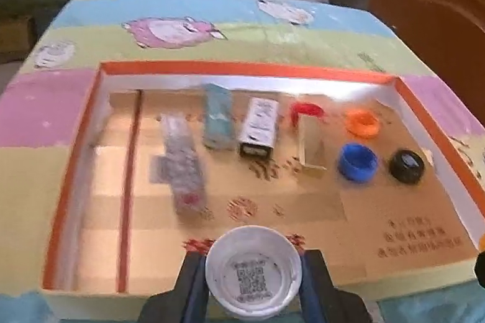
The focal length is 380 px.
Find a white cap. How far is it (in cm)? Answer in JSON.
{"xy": [253, 266], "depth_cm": 12.0}
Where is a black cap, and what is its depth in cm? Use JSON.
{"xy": [405, 162], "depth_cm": 29.2}
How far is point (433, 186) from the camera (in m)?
0.30
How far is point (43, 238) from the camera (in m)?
0.21
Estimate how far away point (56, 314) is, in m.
0.17
